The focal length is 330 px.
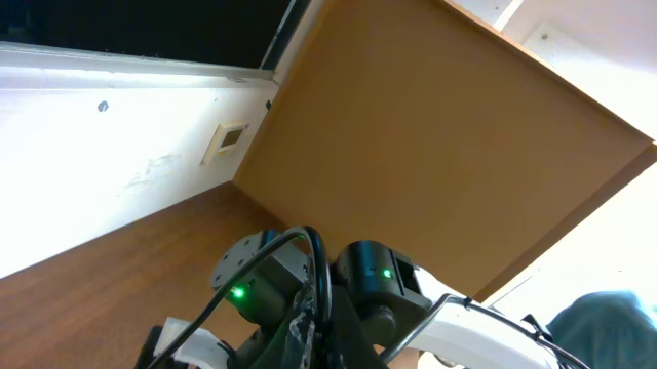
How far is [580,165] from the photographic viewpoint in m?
0.812

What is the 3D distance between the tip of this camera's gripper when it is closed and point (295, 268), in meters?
0.196

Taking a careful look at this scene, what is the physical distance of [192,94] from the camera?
671 millimetres

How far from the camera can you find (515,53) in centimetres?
80.4

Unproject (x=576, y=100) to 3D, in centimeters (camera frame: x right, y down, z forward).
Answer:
(58.6, -20.0, 78.2)

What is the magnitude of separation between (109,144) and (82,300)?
0.287m

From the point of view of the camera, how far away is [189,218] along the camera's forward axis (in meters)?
0.902

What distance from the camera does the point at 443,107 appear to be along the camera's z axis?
0.887 m

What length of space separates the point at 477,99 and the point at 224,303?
31.21 inches

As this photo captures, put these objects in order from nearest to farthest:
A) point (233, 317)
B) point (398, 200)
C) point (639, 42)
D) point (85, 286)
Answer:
1. point (85, 286)
2. point (233, 317)
3. point (398, 200)
4. point (639, 42)

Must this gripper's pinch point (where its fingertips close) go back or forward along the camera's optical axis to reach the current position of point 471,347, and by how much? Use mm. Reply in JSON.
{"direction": "forward", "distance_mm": 214}

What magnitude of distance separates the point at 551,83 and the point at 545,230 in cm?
37.5

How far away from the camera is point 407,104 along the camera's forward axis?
91.7 cm

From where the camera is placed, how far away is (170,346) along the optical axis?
272 millimetres

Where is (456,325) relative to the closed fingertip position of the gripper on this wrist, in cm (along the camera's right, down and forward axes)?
(11.5, 9.2, 20.2)

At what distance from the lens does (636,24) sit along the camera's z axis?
172.8 centimetres

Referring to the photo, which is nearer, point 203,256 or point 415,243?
point 203,256

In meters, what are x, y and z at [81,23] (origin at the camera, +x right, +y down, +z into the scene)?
(-0.358, -0.235, 0.477)

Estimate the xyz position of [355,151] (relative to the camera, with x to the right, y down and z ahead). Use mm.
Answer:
(79, -101, 997)

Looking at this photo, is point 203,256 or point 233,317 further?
point 203,256

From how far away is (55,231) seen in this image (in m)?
0.589

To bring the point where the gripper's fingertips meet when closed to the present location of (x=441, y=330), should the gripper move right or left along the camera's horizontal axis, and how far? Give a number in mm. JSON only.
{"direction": "right", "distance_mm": 102}

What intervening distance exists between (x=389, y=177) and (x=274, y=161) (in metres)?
0.377

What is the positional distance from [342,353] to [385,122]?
0.925 metres

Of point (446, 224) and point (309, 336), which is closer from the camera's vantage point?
point (309, 336)

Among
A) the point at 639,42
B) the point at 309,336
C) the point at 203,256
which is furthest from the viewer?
the point at 639,42

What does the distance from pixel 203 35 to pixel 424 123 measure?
58.6 cm
